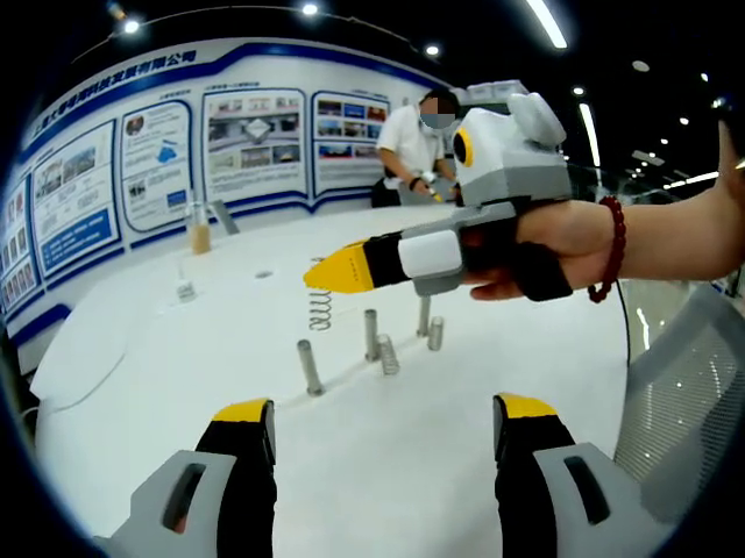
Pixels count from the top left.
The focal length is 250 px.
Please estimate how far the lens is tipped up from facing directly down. about 66°
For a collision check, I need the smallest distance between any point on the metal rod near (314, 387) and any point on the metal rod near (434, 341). about 12 cm
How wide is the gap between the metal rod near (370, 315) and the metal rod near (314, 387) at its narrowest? about 6 cm
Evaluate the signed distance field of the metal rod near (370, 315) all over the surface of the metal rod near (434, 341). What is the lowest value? about 6 cm
